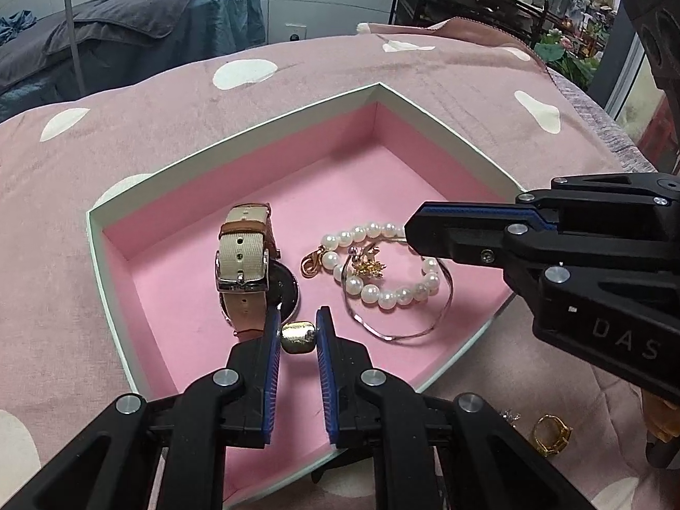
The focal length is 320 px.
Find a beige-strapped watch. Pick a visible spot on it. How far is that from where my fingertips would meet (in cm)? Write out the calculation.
Where the fingertips would meet: pixel (295, 316), depth ≈ 13.1 cm
Beige-strapped watch: pixel (246, 251), depth ≈ 11.3 cm
Ahead = object depth - fingertip depth = 11.3 - 13.1 = -1.8 cm
Right of the fingertips ≈ -1.8 cm
Down from the fingertips ≈ -2.9 cm
Distance = sqrt(ahead^2 + right^2 + down^2) = sqrt((-1.8)^2 + (-1.8)^2 + (-2.9)^2) = 3.9 cm
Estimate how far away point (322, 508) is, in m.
0.099
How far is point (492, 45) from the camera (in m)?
0.361
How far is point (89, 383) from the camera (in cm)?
12.3
